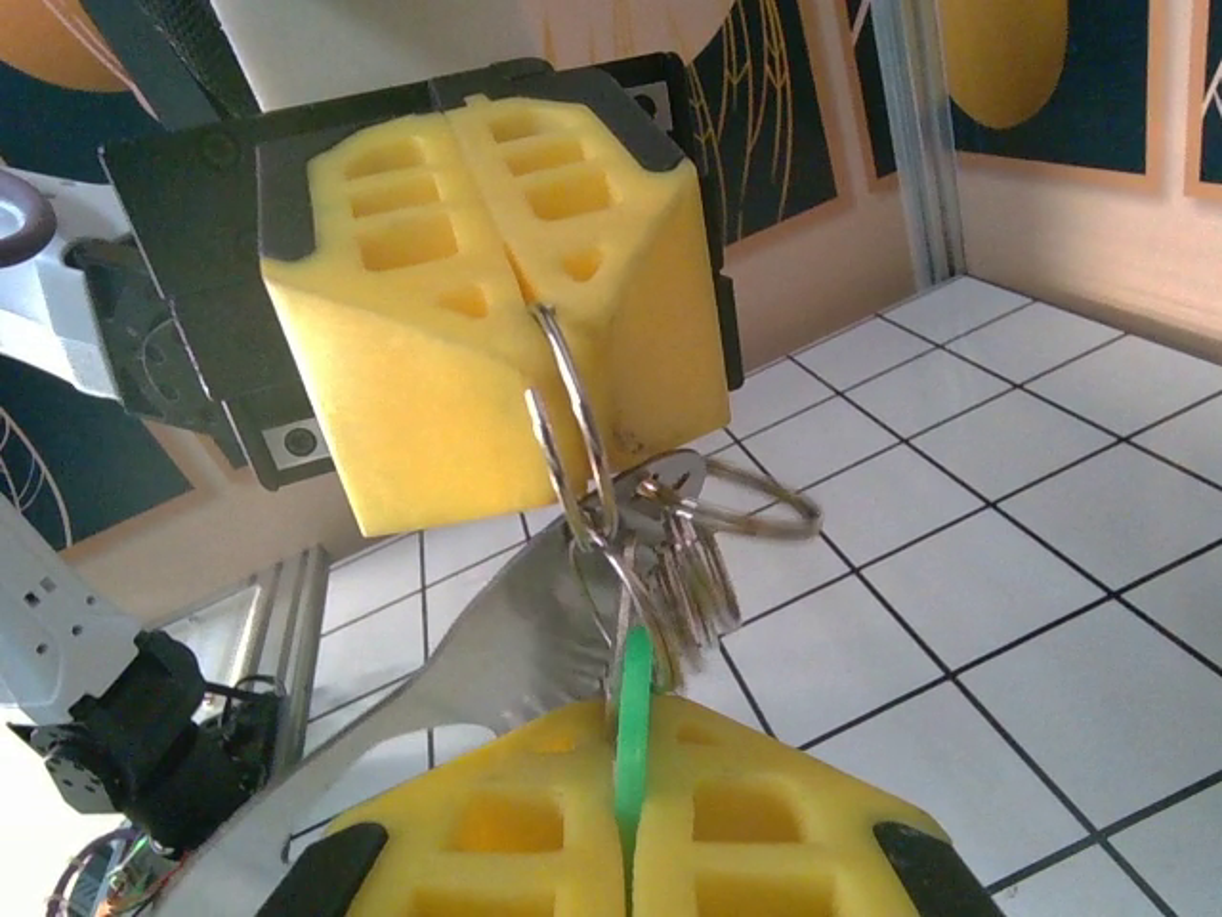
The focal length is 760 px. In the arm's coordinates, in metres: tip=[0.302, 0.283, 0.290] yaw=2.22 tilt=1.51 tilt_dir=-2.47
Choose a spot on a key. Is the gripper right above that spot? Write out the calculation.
Key: at (636, 698)
Going straight down, the gripper lands at: (627, 744)
Error right in the picture ≈ 0.007 m
Error up in the picture ≈ -0.010 m, ignoring height (the point only appears above the landing spot because of the viewpoint)
Picture right, in the arm's axes = (cos(yaw), sin(yaw)) = (cos(2.22), sin(2.22)) = (-0.605, 0.797)
Picture up, in the arm's axes = (-sin(yaw), cos(yaw)) = (-0.797, -0.605)
Move = error right × picture right + error up × picture up = 0.007 × (-0.605, 0.797) + (-0.010) × (-0.797, -0.605) = (0.004, 0.012) m
Goal = tip + move = (0.302, 0.283) + (0.004, 0.012) = (0.306, 0.295) m
Length of the move = √(0.004² + 0.012²) = 0.013 m
Lined up (within 0.02 m)? 0.013 < 0.02, so yes
